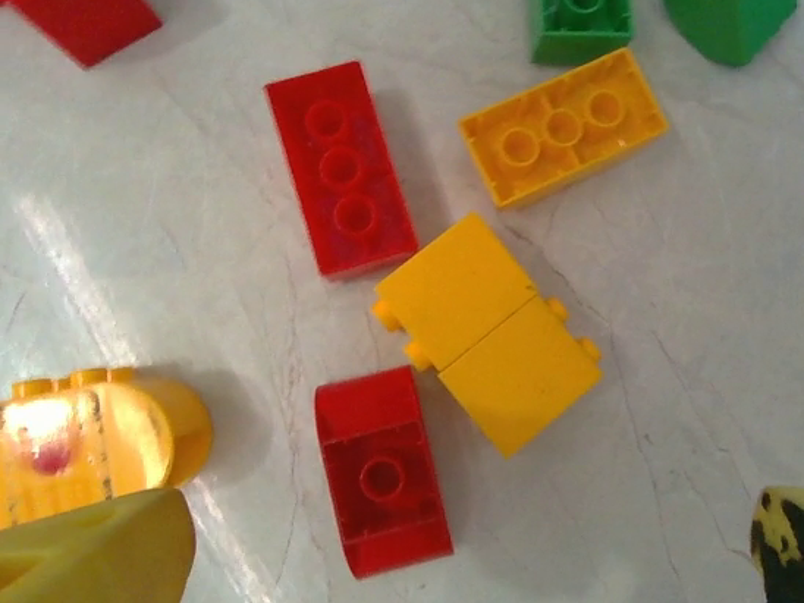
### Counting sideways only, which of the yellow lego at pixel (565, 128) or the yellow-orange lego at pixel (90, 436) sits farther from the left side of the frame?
the yellow lego

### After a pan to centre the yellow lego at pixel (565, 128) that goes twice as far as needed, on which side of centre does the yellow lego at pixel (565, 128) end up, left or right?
left

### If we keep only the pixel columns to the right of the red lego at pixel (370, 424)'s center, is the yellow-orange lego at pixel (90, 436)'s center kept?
no

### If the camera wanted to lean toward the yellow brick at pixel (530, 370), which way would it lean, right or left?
right

